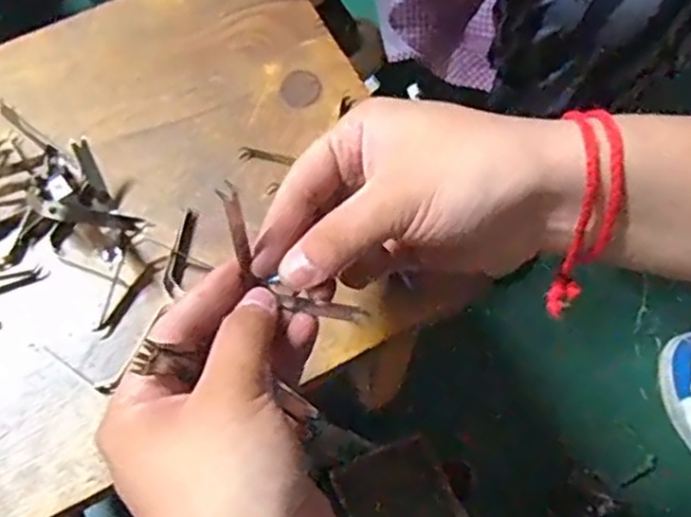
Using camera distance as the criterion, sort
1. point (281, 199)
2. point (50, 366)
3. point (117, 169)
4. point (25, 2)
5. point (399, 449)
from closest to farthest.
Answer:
point (281, 199) → point (50, 366) → point (117, 169) → point (399, 449) → point (25, 2)

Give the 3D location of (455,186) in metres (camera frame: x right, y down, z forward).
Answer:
(0.043, -0.028, 0.272)

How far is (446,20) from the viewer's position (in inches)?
27.93

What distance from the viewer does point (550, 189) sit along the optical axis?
0.272 metres

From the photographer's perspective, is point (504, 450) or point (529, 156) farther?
point (504, 450)

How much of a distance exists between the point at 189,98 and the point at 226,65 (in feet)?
0.110

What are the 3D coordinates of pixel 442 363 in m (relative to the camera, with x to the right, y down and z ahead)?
(0.104, 0.113, 0.751)

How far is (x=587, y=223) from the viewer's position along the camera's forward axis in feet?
0.923

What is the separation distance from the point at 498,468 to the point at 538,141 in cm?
52.3

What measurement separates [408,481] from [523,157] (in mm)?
500

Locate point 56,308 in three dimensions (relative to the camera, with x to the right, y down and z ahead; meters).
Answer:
(-0.157, 0.027, 0.378)

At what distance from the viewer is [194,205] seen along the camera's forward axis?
40.4cm

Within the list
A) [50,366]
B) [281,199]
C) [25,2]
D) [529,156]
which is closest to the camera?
[529,156]

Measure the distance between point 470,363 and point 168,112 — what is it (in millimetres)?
455

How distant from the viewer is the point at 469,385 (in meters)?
0.747

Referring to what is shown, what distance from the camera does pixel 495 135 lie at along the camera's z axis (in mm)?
275

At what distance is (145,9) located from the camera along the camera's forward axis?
1.544ft

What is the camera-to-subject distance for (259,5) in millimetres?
469

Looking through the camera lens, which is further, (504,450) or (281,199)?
(504,450)

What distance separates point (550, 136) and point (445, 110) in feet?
0.146

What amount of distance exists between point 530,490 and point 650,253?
1.602 ft

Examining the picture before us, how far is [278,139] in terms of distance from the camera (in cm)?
42.1

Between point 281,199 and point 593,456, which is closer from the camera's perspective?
point 281,199
